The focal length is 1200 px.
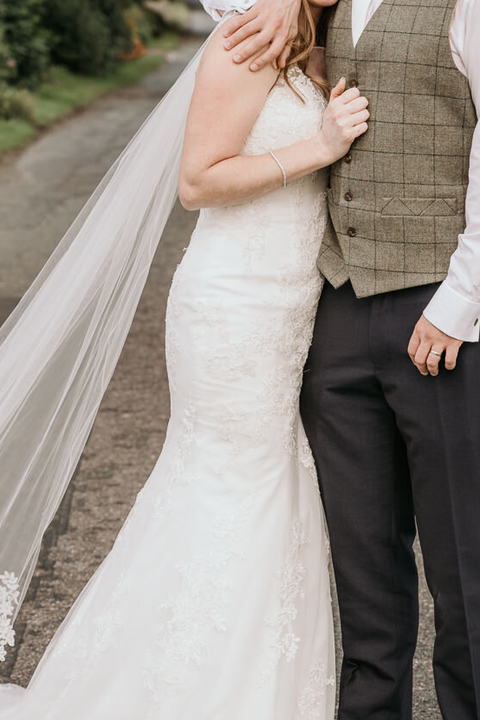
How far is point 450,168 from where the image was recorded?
8.72ft

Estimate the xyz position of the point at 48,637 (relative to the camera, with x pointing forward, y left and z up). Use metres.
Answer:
(3.83, 0.60, -0.86)

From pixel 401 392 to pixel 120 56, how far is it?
2923 centimetres

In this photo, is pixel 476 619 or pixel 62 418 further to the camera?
pixel 62 418

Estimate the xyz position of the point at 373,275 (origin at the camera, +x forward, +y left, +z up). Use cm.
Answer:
(274, -31, 19)

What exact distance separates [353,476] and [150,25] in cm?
4255

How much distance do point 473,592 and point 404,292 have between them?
0.71 meters

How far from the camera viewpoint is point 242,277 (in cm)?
295

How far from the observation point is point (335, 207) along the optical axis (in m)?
2.84

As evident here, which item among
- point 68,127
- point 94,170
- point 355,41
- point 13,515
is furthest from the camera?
point 68,127

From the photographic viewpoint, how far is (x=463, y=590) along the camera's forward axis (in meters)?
2.81

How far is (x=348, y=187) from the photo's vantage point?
2.78 metres

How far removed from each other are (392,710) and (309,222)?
1.23 metres

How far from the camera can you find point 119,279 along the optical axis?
3.37m

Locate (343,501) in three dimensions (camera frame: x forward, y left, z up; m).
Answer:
(2.97, -0.25, -0.34)

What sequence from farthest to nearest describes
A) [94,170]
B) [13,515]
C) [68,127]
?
[68,127]
[94,170]
[13,515]

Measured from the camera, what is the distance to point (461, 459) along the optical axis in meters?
2.76

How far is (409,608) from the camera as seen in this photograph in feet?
10.0

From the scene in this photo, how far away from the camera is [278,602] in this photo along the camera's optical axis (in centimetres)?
298

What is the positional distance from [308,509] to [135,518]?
44cm

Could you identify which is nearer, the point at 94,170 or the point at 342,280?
the point at 342,280

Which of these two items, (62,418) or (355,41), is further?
(62,418)

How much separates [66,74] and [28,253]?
16.3 metres
